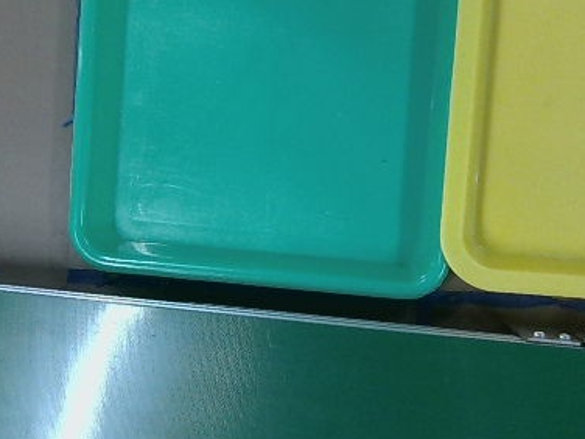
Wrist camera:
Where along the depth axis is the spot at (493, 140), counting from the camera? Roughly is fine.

Close to 475 mm.

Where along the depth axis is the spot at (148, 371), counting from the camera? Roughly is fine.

Close to 436 mm.

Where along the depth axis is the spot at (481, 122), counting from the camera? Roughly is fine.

Close to 470 mm.

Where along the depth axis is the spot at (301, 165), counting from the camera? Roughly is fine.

Close to 493 mm.

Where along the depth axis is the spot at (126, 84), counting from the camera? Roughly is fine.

Close to 507 mm.

